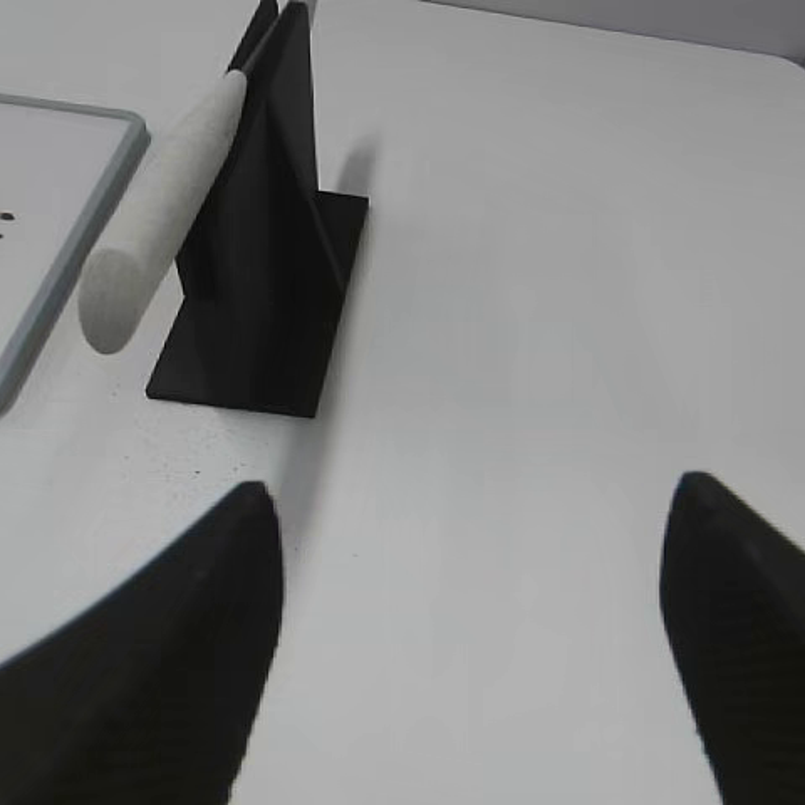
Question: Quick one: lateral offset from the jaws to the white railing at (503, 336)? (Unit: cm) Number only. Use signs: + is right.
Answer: not found

